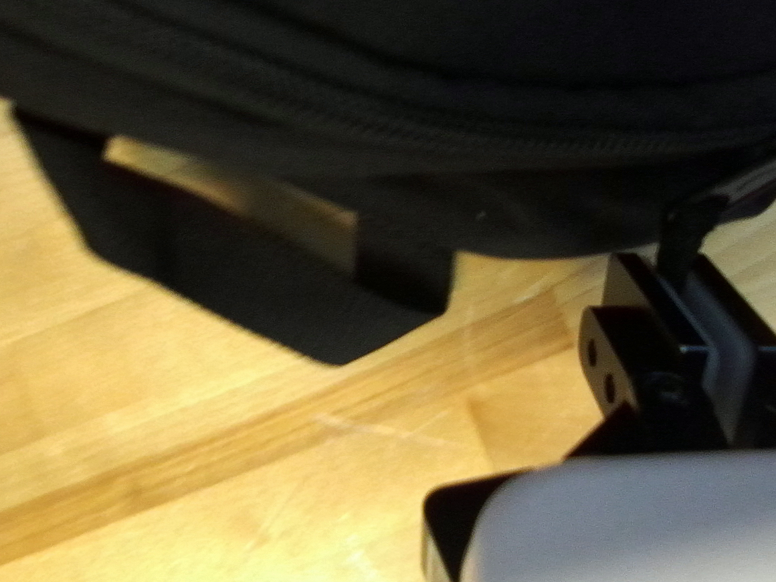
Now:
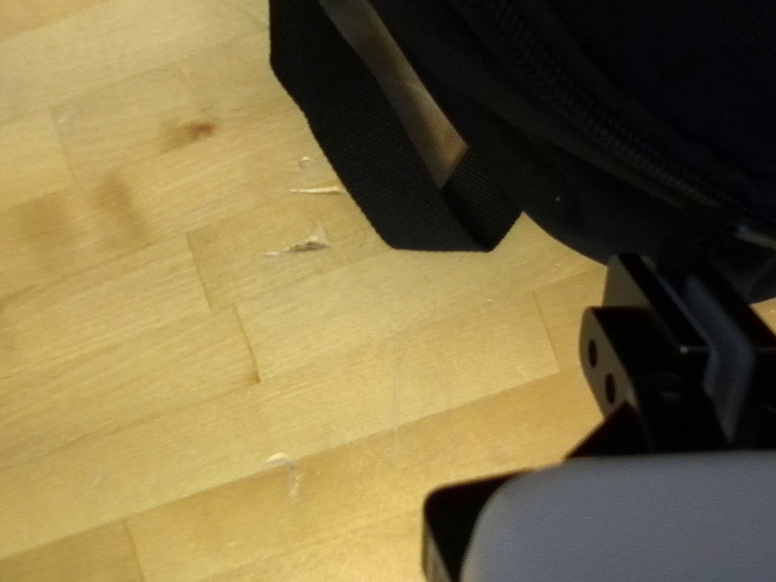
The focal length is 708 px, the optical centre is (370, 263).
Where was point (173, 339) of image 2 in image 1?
out of view
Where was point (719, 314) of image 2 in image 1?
on the gripper
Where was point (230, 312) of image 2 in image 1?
out of view
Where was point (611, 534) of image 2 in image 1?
on the gripper
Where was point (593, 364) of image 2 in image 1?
on the gripper
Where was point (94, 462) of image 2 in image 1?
out of view
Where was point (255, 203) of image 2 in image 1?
out of view
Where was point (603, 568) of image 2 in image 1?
on the gripper
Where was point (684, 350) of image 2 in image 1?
on the gripper
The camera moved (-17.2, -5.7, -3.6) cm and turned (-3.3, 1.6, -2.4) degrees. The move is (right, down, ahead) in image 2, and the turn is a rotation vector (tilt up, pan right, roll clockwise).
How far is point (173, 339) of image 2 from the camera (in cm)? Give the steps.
Same point in image 1: out of view, so can't triangulate
Estimated depth ≈ 23.8 cm
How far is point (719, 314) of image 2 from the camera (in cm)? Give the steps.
Same point in image 1: it moves with the camera, so can't triangulate
Estimated depth ≈ 13.1 cm
